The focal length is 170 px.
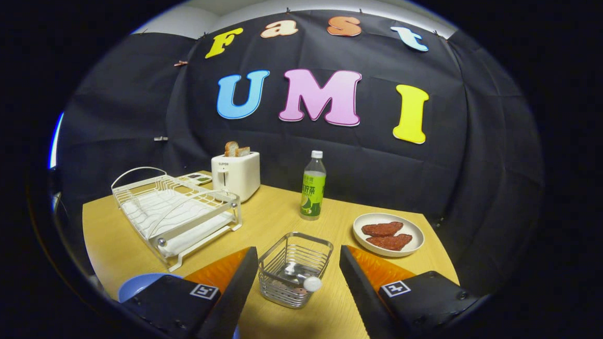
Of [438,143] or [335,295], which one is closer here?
[335,295]

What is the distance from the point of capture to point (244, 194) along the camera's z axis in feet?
1.762

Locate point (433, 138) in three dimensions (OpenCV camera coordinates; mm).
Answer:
(591, -175, 580)

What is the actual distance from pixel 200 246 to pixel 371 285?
0.334 m

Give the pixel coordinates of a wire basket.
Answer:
[296, 268]

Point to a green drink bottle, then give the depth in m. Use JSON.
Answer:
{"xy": [313, 188], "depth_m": 0.444}

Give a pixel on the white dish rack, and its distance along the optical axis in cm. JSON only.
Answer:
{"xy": [176, 216], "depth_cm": 35.4}

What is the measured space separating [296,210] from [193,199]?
0.352 m

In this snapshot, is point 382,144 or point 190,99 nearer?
point 382,144

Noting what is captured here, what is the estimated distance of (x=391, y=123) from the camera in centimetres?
61.8

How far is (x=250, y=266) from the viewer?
107 millimetres

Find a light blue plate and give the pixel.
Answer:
(139, 286)

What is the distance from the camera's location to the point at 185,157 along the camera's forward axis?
0.925 metres

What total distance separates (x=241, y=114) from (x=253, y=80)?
0.212 metres

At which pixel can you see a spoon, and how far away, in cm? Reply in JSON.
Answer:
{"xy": [310, 283], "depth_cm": 13.8}

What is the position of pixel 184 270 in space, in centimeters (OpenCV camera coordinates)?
(-21.1, 19.9, 19.3)

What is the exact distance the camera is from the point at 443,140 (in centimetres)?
56.7

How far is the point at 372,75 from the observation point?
0.593 m

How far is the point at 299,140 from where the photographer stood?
0.725 meters

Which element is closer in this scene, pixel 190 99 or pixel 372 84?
pixel 372 84

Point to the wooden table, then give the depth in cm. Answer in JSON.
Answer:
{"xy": [270, 216], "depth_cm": 47.0}

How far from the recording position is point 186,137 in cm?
90.0

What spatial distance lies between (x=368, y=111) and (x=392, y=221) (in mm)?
498
